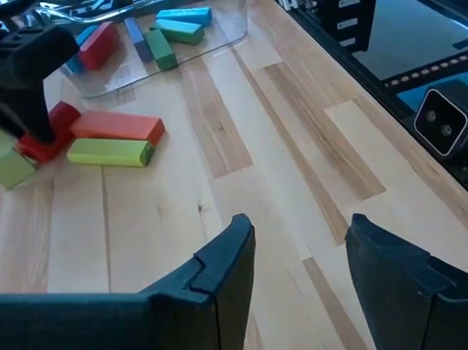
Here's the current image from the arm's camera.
Question: To crop the green notched block at 185,32 out of the photo while keeping the small green block at 9,168, which edge should you trim from: bottom or top?
Answer: top

Question: If the gripper swept sideways toward the small green block at 9,168, which of its sides, left or right, would the gripper reach last, as seen from the camera?
Answer: left

Question: For a loop over y counting up from 0 in top-left-origin pixel coordinates, which is reached first, the small green block at 9,168 or the green notched block at 185,32?
Answer: the green notched block

Question: Which vertical edge of the picture, left or right, is furthest from the small green block at 9,168?
Answer: right

Question: From the camera's view, is it false that the green notched block at 185,32 is to the left of the gripper?
Answer: no

